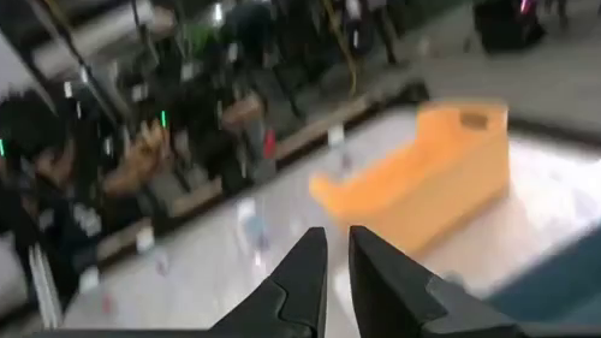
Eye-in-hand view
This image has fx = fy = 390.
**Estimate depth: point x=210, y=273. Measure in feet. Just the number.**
1.8

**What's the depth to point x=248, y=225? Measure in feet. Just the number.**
2.1

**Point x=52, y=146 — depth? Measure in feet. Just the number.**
5.4

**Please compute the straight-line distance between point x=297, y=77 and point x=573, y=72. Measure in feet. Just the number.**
8.8

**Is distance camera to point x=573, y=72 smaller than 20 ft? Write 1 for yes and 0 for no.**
1

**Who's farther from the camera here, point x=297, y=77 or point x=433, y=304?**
point x=297, y=77

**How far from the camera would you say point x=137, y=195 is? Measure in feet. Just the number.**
5.7

